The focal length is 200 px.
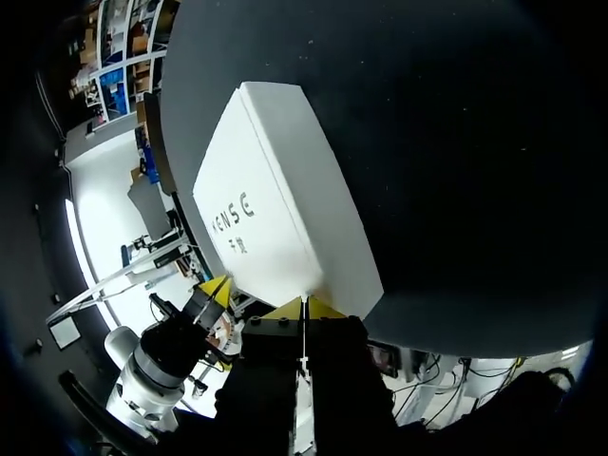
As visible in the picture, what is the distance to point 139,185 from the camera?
2175 millimetres

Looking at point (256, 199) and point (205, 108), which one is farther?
point (205, 108)

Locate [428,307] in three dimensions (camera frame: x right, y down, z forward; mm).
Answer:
(70, 45, 92)

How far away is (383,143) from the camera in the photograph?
8.0cm

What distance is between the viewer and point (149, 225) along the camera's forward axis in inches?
91.89

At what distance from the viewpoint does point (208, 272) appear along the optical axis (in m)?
1.23

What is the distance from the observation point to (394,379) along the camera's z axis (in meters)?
0.80

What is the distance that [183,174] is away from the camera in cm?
43.3

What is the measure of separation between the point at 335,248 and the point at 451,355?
112 mm

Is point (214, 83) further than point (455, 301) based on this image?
Yes

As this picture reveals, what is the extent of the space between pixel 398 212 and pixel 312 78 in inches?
3.39

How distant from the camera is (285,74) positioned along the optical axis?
0.10m

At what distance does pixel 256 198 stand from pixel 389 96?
82mm

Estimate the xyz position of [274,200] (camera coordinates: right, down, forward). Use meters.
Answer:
(-0.015, -0.013, 0.092)

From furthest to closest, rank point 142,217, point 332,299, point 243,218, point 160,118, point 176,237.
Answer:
1. point 142,217
2. point 160,118
3. point 176,237
4. point 243,218
5. point 332,299

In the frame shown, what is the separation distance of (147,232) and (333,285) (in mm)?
3334

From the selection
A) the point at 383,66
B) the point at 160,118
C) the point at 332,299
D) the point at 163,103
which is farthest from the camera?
the point at 160,118

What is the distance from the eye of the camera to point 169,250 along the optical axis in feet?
3.73

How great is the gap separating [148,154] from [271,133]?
234.6 centimetres

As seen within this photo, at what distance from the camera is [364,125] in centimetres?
8.3

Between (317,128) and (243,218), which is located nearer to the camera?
(317,128)

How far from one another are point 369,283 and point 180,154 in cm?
51.1

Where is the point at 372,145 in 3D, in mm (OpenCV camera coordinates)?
(31, -39, 85)
